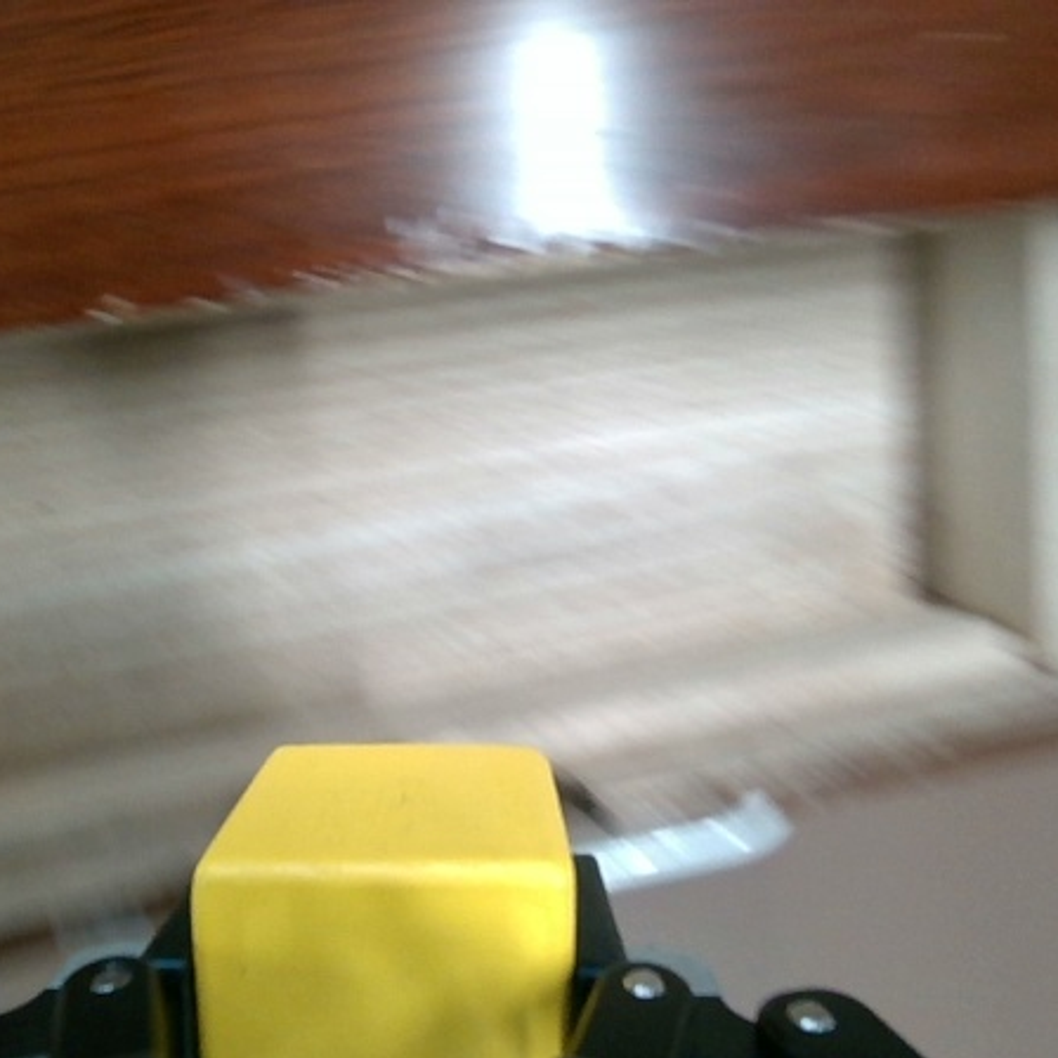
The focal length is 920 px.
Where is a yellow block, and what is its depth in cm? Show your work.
Position in the image: (381, 898)
Edge pixels: (194, 939), (572, 939)
Apparent size = 572 − 194 = 378 px
Actual size ≈ 5.0 cm
Depth = focal length × actual size ÷ apparent size = 920 × 5.0 ÷ 378 = 12.2 cm
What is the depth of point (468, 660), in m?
0.27
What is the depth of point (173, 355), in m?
0.25
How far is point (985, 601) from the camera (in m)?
0.29
